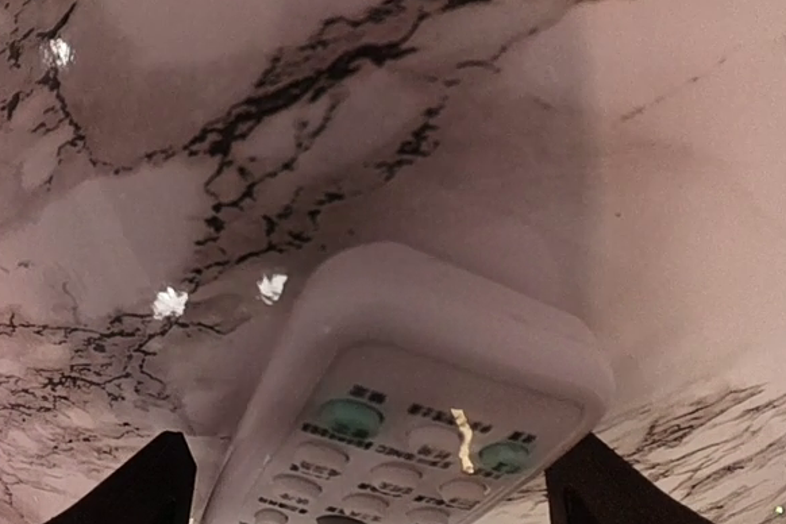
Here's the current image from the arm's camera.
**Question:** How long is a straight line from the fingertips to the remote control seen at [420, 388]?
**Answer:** around 5.0 centimeters

